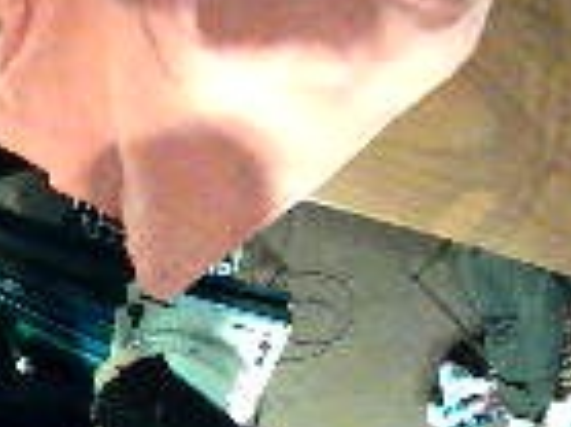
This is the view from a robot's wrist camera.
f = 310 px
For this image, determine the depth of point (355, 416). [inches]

Around 51.1 inches.

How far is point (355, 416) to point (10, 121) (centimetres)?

About 158.3 centimetres apart.

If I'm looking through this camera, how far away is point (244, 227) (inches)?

Its depth is about 6.0 inches.

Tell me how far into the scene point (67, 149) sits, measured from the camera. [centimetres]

13.5 centimetres.

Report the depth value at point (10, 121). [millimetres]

I'd say 122 millimetres.

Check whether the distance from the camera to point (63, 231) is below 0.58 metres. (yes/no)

yes

